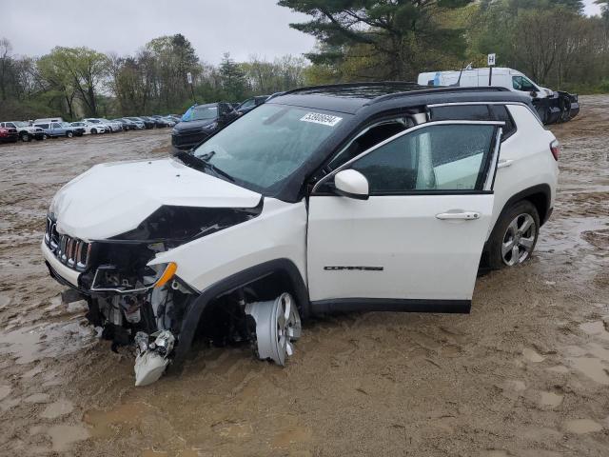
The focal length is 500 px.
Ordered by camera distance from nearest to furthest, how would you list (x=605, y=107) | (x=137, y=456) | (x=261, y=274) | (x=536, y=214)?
(x=137, y=456) → (x=261, y=274) → (x=536, y=214) → (x=605, y=107)

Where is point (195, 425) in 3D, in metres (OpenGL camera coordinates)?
(-0.62, -1.11, -2.82)

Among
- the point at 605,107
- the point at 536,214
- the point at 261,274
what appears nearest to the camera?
the point at 261,274

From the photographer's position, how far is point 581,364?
11.0ft

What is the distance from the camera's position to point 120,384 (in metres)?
3.21

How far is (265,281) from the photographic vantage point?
333cm

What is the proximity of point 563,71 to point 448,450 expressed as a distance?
5047 centimetres

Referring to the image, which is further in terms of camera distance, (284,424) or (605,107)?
(605,107)

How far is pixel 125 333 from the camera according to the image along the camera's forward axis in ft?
10.2

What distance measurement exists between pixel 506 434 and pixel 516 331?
4.03 ft

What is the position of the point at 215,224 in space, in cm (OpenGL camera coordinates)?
(-53, 3, -299)

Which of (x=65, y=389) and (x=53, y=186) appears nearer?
(x=65, y=389)

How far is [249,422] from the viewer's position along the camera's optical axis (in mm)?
2844

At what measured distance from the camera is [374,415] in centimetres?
288

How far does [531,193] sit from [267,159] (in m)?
2.58

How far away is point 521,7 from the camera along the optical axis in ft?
238

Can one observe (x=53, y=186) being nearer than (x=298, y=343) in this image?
No

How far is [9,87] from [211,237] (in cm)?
7735

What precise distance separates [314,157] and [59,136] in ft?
133

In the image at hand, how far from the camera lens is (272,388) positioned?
3.12 m

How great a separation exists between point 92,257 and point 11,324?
6.66 ft

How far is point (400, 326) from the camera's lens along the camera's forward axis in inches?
152

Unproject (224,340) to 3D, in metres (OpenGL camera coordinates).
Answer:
(-0.55, -0.77, -3.43)
